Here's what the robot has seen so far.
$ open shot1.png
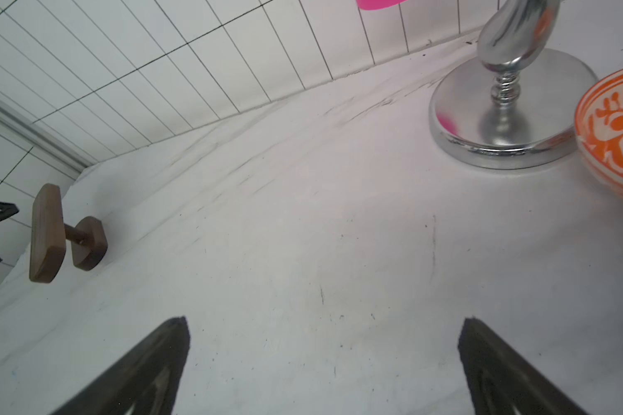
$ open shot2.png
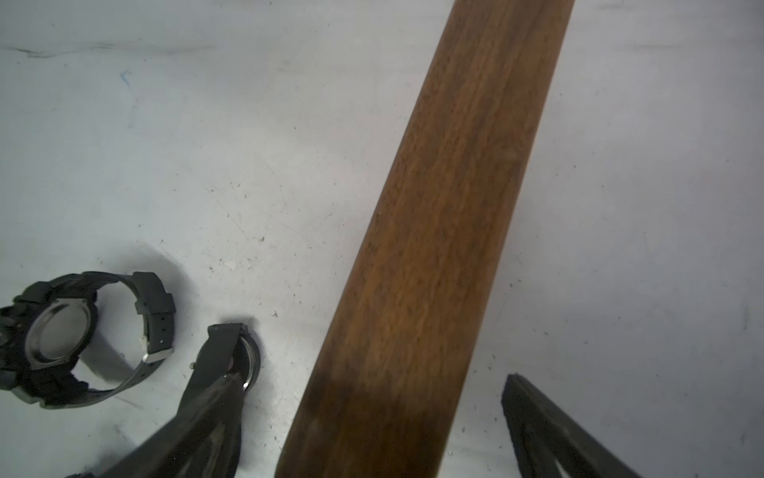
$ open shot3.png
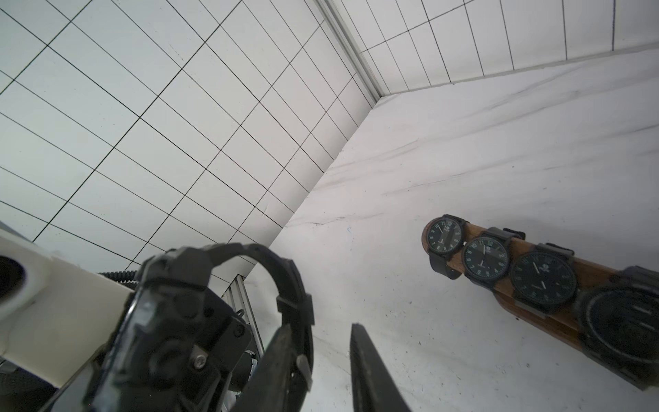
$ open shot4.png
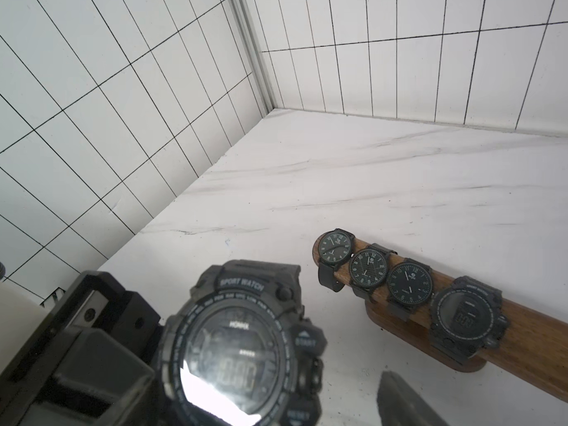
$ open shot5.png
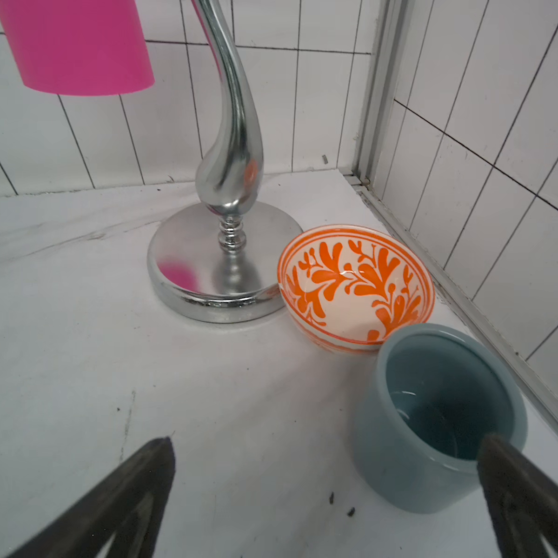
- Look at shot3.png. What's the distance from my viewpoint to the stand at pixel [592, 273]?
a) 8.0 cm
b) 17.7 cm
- b
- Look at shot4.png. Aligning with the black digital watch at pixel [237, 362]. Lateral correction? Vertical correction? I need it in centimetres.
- left by 0.9 cm and up by 1.9 cm
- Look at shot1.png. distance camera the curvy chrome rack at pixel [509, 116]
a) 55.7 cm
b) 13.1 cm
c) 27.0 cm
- c
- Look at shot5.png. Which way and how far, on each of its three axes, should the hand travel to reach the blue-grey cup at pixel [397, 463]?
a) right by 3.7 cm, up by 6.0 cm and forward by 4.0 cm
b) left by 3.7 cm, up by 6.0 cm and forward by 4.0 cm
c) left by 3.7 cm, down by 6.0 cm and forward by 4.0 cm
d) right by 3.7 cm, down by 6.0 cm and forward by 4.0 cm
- d
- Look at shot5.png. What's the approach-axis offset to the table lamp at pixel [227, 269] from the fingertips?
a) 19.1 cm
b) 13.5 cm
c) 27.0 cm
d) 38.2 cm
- a
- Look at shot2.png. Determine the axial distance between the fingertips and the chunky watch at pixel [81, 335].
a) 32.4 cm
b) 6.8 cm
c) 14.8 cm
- b
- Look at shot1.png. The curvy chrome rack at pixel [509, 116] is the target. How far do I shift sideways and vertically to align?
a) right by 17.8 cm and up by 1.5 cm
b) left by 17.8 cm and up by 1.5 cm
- a
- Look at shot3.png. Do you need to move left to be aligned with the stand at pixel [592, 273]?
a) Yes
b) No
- b
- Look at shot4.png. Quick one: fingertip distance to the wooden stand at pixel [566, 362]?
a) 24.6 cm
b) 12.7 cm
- a
